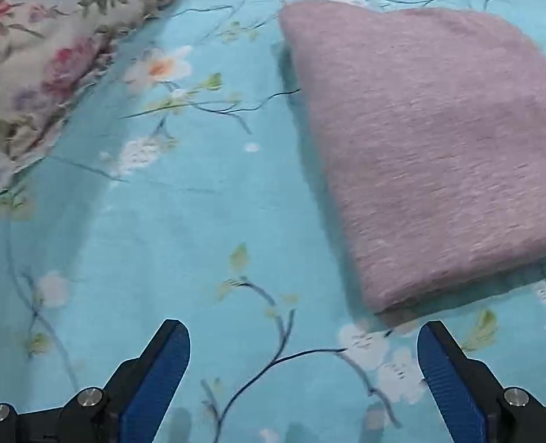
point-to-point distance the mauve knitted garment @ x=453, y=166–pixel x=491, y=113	2.2 in
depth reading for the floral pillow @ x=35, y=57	13.2 in
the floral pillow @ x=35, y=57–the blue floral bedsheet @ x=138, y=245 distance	12.5 in
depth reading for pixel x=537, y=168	7.1 in
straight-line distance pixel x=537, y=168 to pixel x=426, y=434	6.9 in
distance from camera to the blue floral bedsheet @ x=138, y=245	9.3 in
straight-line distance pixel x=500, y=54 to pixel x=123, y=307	14.3 in
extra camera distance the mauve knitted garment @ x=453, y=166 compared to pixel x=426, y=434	2.1 in
